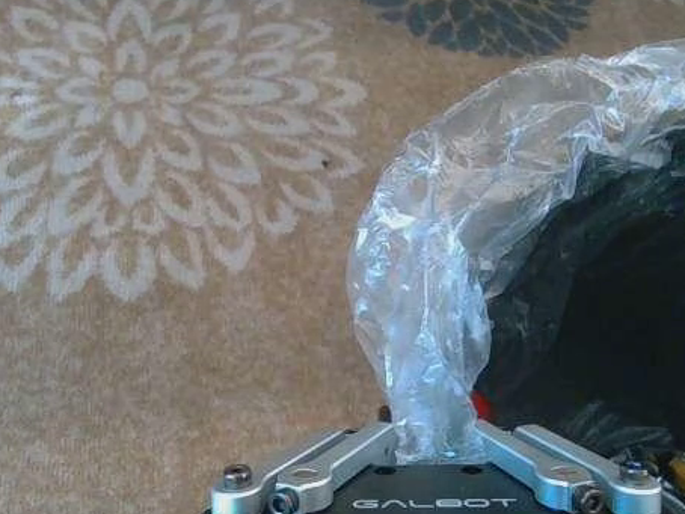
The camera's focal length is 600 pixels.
<question>Which one is deeper in the image, the spot at (314, 47) or the spot at (340, 348)?</question>
<answer>The spot at (314, 47).</answer>
<question>Depth reading at the spot at (52, 481)?</question>
<answer>40.2 centimetres.</answer>
<question>Okay, the spot at (651, 26) versus the spot at (20, 400): which one's closer to the camera?</question>
<answer>The spot at (20, 400).</answer>
<question>The spot at (311, 3) or the spot at (6, 347): which one is nearer the camera?</question>
<answer>The spot at (6, 347).</answer>
<question>Estimate, in the real 3D scene, the distance from the spot at (20, 400) to the spot at (311, 3).</question>
<answer>51.3 centimetres.</answer>
